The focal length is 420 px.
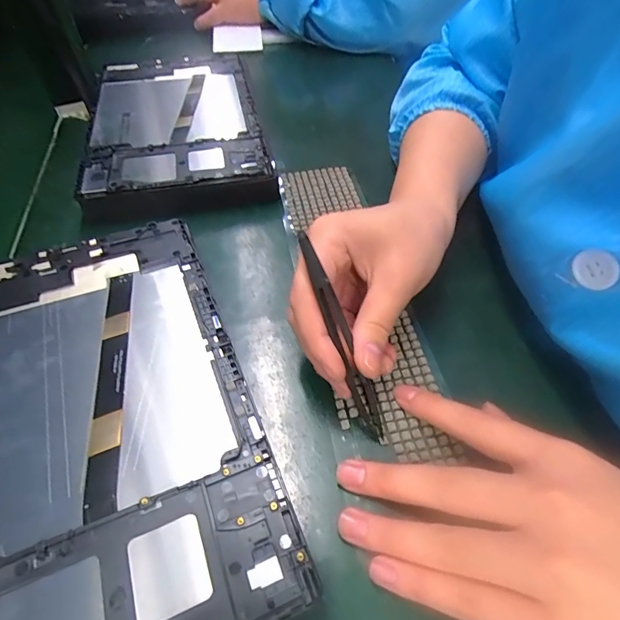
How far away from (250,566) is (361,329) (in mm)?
110

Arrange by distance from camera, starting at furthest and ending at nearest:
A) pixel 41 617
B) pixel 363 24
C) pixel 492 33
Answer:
pixel 363 24 → pixel 492 33 → pixel 41 617

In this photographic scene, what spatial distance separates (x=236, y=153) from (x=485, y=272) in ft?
0.707

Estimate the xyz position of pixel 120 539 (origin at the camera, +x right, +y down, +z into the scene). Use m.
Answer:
(-0.075, 0.091, 0.165)

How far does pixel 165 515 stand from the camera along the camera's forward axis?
17.0 cm

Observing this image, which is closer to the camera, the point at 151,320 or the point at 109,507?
the point at 109,507

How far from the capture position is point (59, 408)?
0.200m

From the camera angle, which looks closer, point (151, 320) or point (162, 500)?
point (162, 500)

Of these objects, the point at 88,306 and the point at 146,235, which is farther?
the point at 146,235

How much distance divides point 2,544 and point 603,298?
0.889 ft

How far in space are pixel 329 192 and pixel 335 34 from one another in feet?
0.992

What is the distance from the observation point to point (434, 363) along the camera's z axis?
0.241m

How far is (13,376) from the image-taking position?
0.211 meters

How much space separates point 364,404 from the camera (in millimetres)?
226

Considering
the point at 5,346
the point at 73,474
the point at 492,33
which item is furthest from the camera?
the point at 492,33

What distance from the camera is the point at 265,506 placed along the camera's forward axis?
0.564 ft

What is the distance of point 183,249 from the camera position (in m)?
0.269

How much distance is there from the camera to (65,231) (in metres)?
0.322

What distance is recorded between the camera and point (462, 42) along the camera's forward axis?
0.300 metres

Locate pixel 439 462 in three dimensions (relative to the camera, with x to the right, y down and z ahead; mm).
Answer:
(64, 75, 205)

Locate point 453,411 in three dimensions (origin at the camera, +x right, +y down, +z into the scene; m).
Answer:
(0.070, 0.049, 0.202)

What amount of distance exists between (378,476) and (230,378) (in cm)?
8.5

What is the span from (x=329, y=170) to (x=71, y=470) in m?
0.289
